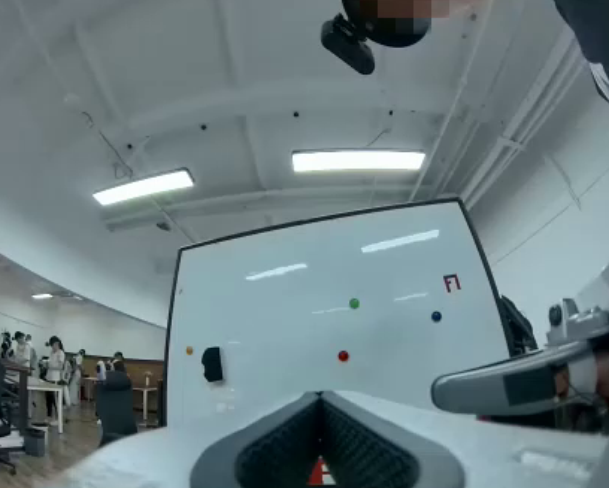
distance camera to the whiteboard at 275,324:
0.68 m
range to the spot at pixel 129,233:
3.29 m
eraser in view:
YES
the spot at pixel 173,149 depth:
2.47 m
